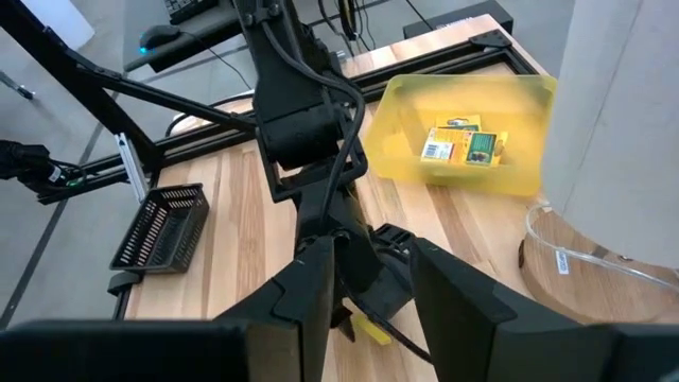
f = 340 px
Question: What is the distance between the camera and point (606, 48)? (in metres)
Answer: 0.170 m

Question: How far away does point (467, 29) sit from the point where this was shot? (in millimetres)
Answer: 737 mm

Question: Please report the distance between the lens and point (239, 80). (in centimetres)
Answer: 234.7 cm

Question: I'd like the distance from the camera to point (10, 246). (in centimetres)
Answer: 200.2 cm

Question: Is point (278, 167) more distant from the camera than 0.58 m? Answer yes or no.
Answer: No

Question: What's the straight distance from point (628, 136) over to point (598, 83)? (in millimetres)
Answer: 32 mm

